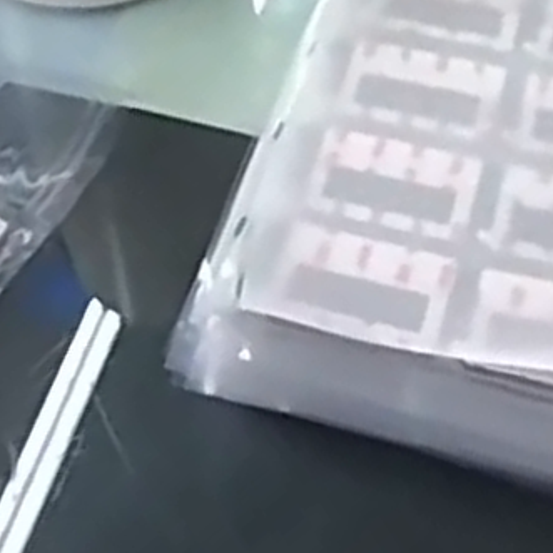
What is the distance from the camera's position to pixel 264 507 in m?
0.388

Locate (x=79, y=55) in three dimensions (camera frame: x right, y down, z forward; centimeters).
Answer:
(-8.3, -9.2, 49.5)

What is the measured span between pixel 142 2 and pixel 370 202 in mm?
180

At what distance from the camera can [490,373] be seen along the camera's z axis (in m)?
0.355

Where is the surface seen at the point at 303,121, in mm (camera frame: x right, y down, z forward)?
(9, -53, 407)

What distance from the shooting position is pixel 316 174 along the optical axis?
1.285 feet

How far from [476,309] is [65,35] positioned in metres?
0.235

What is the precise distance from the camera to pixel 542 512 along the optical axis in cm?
37.2

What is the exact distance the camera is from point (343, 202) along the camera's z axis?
0.385 metres

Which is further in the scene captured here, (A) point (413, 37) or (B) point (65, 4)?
(B) point (65, 4)

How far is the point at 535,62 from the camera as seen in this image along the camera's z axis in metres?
0.411

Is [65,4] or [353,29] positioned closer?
[353,29]

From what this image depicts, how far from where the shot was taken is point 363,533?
1.243ft

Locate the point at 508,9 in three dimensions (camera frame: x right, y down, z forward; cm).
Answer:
(8.4, -9.7, 42.3)

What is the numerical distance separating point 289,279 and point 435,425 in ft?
0.203

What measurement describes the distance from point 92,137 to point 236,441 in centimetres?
14.5

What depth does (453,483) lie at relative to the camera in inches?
14.81

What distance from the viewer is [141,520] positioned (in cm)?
38.5

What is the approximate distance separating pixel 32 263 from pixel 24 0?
0.129 metres

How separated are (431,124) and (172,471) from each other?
14.2cm
